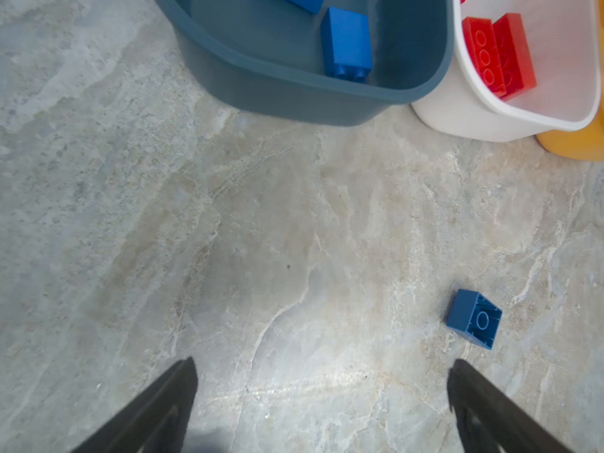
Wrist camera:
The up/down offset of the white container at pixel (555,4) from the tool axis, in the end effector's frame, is 0.146 m up.
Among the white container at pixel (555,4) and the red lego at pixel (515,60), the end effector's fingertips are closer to the red lego.
